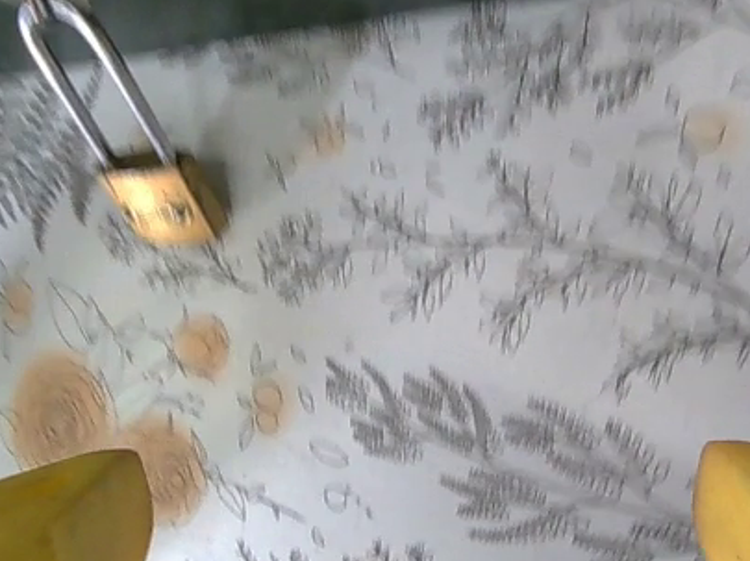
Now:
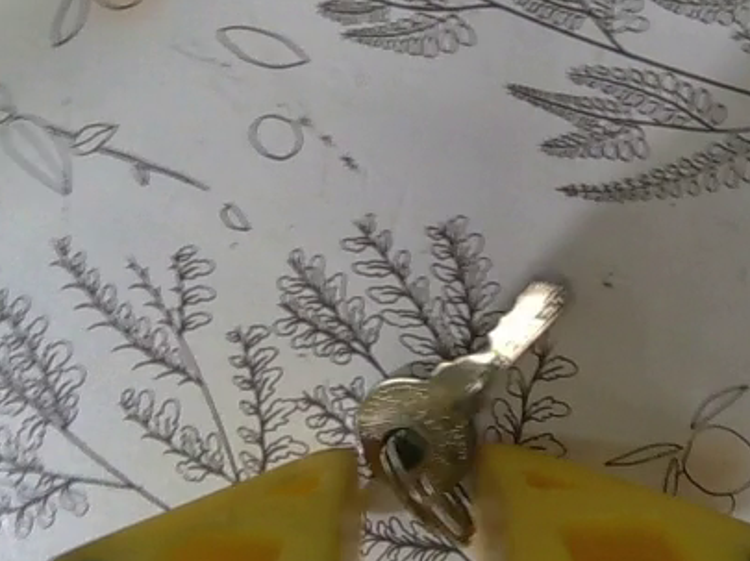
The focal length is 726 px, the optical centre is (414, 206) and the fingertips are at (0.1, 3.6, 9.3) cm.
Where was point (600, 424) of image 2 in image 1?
out of view
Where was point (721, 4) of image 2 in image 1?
[538, 442]
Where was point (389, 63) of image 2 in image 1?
[384, 465]
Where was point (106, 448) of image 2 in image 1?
out of view
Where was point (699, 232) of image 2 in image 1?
out of view
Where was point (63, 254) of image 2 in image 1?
[241, 549]
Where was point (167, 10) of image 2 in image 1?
[287, 434]
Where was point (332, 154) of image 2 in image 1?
[360, 508]
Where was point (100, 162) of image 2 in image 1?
[258, 506]
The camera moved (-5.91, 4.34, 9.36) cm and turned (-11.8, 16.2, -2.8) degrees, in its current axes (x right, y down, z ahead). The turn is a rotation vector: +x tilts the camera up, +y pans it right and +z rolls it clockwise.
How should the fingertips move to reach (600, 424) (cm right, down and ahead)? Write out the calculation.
Match in image 1: out of view, so can't triangulate
Depth ≈ 9.1 cm
Right of the camera = (x − centre x) × depth / focal length = (600 − 414) × 9.1 / 726 = 2.3 cm
Down from the camera = (y − centre y) × depth / focal length = (424 − 206) × 9.1 / 726 = 2.7 cm
From the fingertips = (right, down, depth) − fingertips = (2.3, 2.7, 9.1) − (0.1, 3.6, 9.3) = (2.2, -0.9, -0.2) cm
Would the fingertips close on that exact spot? maybe
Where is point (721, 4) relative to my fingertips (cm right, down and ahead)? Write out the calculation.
Match in image 1: (538, 442)
Lens distortion: small
Without the rotation = (538, 442) rotated by (11.8, -16.2, 2.8) degrees = (322, 284)
Shift in x = 322 − 721 = -399 px
Pixels from centre = 322 − 414 = -92 px
Depth = (focal length × move right − pixels from centre × move ahead) / shift = (726 × (-5.91) − (-92) × 9.36) / (-399) = (-4290.66 − (-861.12)) / (-399) = -3429.54 / (-399) = 8.6 cm
Right of the camera = (x − centre x) × depth / focal length = (721 − 414) × 8.6 / 726 = 3.6 cm
Down from the camera = (y − centre y) × depth / focal length = (4 − 206) × 8.6 / 726 = -2.4 cm
From the fingertips = (right, down, depth) − fingertips = (3.6, -2.4, 8.6) − (0.1, 3.6, 9.3) = (3.5, -6.0, -0.7) cm
Would the fingertips close on that exact spot? no
